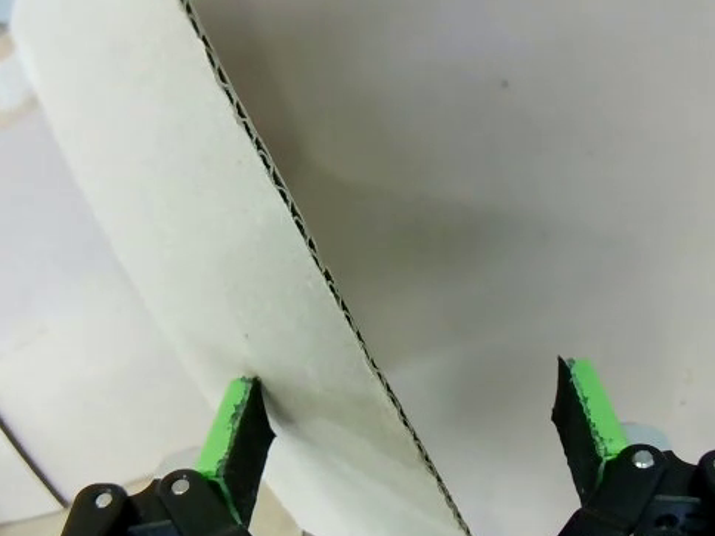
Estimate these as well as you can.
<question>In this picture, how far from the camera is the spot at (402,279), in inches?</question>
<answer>about 12 inches</answer>
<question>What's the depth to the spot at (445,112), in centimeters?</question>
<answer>about 27 centimeters</answer>
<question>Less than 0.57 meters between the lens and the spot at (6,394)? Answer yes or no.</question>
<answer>yes</answer>
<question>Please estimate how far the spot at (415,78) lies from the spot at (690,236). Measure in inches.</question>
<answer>about 8 inches</answer>
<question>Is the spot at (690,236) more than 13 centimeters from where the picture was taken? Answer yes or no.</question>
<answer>yes</answer>
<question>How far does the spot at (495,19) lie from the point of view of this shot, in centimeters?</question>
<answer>about 25 centimeters</answer>
